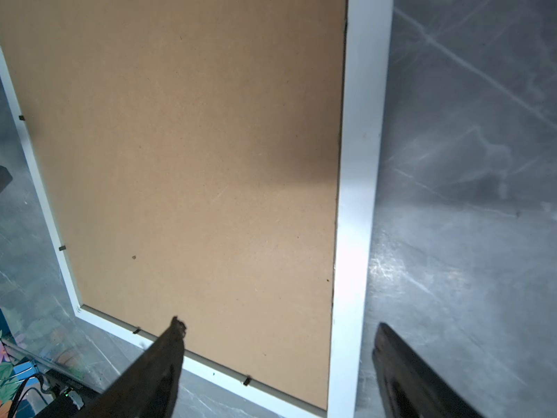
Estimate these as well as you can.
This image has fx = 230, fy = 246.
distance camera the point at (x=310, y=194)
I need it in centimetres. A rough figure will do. approx. 15 centimetres
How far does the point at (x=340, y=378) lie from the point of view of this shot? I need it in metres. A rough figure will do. approx. 0.18 metres
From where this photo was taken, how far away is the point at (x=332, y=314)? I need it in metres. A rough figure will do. approx. 0.17 metres
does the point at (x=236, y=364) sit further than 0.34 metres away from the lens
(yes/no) no
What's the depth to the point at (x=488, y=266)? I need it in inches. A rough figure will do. approx. 5 inches
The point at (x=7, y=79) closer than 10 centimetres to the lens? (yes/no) no
